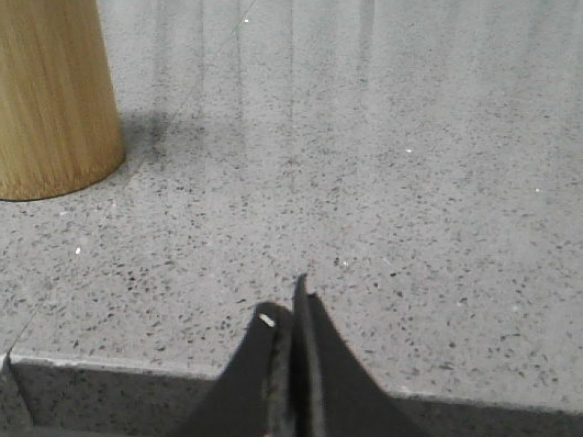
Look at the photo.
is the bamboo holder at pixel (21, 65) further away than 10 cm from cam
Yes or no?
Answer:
yes
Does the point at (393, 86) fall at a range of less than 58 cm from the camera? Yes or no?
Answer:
yes
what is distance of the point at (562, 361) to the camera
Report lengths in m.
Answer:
approx. 0.186 m
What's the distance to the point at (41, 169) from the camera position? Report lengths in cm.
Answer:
approx. 26.0 cm
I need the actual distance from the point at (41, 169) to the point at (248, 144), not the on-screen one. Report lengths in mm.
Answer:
approx. 113 mm
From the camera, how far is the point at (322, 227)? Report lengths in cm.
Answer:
approx. 24.8 cm
